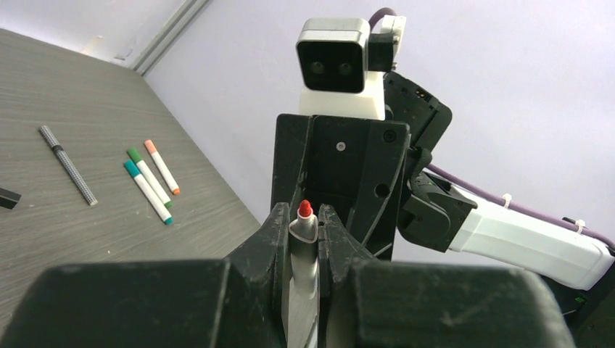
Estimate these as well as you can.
When handing tools across in bottom-to-top image order, which of the slim dark grey patterned pen at (43, 130) or the red-tipped white pen at (304, 226) passes over first? Answer: The red-tipped white pen
If the next step is grabbing the slim dark grey patterned pen at (43, 130), which way, left or right in the camera image, should the gripper head? Answer: Left
Nudge the red-tipped white pen at (304, 226) a little leftward in the picture: are the slim dark grey patterned pen at (43, 130) and the red-tipped white pen at (304, 226) then closer together or further apart? Answer: Closer together
